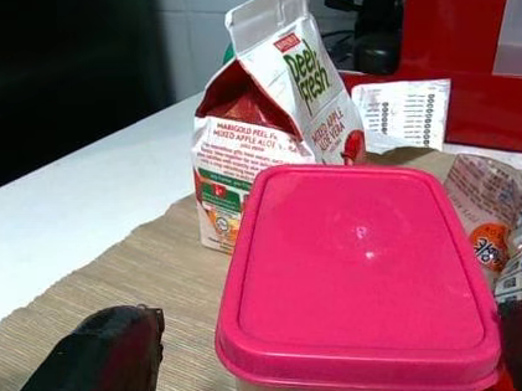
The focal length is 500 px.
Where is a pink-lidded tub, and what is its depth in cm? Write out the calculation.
Pixel: (361, 335)
Endpoints: (215, 339), (500, 339)
Size in pixels = 500 - 215 = 285 px
Actual size ≈ 5.9 cm
Distance from the camera = focal length × actual size / size in pixels = 500 × 5.9 / 285 = 10.4 cm
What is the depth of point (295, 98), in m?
0.195
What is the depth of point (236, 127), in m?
0.208
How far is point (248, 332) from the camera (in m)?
0.105
